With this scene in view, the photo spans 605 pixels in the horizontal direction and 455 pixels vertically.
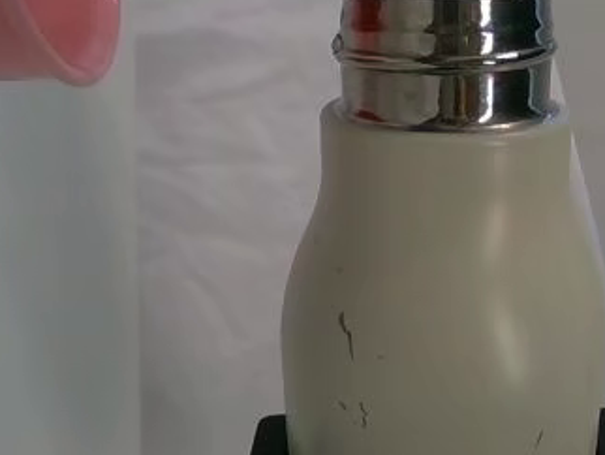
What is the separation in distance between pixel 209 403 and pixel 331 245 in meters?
0.369

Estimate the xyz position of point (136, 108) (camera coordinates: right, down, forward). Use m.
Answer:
(-0.119, -0.088, 0.560)

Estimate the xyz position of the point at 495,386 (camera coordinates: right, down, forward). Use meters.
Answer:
(0.034, 0.028, 0.130)

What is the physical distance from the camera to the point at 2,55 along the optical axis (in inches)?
4.82

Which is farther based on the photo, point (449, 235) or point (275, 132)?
point (275, 132)

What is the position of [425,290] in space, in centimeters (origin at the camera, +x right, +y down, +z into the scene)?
(2.2, 1.1, 12.8)

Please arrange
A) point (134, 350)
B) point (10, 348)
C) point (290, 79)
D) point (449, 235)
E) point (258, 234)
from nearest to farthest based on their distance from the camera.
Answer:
point (449, 235)
point (10, 348)
point (134, 350)
point (258, 234)
point (290, 79)

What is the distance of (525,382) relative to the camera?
0.428 feet

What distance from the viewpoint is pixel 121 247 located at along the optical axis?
42.6 cm

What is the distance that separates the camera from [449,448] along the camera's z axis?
0.135 meters

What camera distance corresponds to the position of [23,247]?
0.305m

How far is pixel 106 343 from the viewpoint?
38.5 centimetres

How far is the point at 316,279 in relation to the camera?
142 millimetres

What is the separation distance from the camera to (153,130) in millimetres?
553

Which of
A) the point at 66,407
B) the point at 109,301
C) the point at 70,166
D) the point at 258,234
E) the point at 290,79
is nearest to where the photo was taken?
the point at 66,407

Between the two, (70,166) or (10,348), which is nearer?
(10,348)

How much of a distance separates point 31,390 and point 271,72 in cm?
32.9

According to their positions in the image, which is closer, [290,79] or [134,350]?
[134,350]

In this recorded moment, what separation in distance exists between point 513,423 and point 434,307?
0.027 metres

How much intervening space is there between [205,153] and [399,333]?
1.403 ft

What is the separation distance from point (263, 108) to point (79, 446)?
0.954 feet

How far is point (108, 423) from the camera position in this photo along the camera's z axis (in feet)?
1.223

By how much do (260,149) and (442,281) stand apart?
42.4 cm
